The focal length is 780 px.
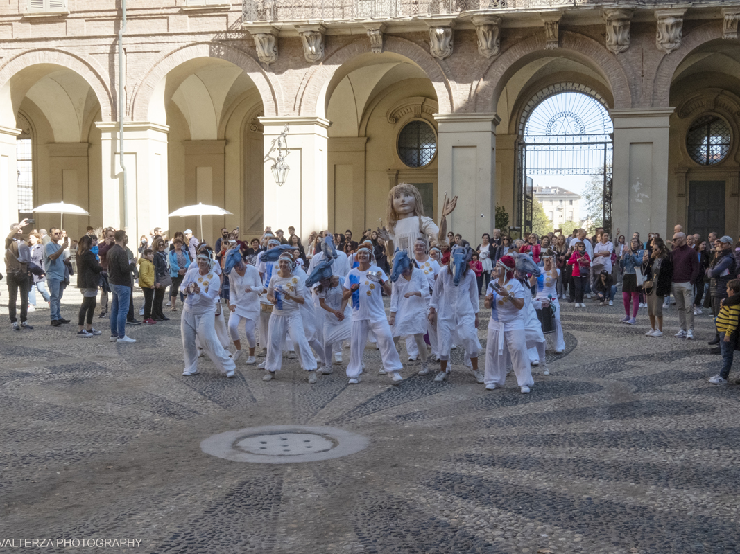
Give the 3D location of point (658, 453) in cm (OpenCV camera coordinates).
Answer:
(221, 135, 602)

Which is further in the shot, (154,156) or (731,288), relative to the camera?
(154,156)

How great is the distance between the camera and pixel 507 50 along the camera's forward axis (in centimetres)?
2014

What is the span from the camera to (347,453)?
6031 millimetres

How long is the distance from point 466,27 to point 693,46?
5.58 meters

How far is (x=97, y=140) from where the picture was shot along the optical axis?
95.0 ft

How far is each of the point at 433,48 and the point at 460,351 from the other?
37.4 feet

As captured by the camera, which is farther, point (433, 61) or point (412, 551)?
point (433, 61)

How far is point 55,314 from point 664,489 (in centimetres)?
1097

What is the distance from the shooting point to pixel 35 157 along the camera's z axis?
96.3ft

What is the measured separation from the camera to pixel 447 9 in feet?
65.5

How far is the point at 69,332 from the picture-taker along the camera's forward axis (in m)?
12.6

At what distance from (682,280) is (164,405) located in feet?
26.8

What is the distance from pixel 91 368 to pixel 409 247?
14.4ft

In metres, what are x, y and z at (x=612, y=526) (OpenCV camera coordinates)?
(1.42, 1.46, 4.58)

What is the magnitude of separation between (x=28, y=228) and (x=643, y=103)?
875 inches

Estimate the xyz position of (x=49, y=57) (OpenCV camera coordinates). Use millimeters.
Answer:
(-8936, -6141, 21840)

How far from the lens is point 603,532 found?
4.50m

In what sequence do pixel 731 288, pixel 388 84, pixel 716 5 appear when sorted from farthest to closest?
pixel 388 84
pixel 716 5
pixel 731 288

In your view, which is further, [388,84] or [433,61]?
[388,84]

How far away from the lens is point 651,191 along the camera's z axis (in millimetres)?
19857

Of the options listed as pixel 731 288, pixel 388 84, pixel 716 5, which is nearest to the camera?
pixel 731 288

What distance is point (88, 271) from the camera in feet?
40.0
